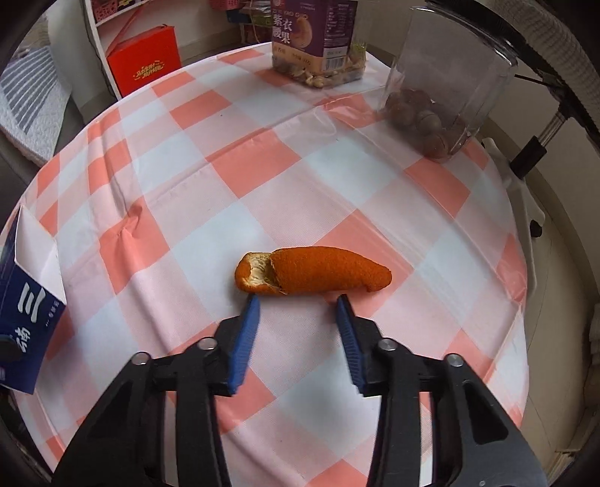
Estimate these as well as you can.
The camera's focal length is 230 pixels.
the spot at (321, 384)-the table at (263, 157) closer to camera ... spot at (321, 384)
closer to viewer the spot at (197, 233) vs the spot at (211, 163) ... spot at (197, 233)
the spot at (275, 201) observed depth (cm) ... 15.0
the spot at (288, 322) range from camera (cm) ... 12.1
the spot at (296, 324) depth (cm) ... 12.0
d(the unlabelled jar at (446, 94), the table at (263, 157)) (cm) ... 16.1
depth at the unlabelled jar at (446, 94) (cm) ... 12.9
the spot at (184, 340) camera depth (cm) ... 11.2
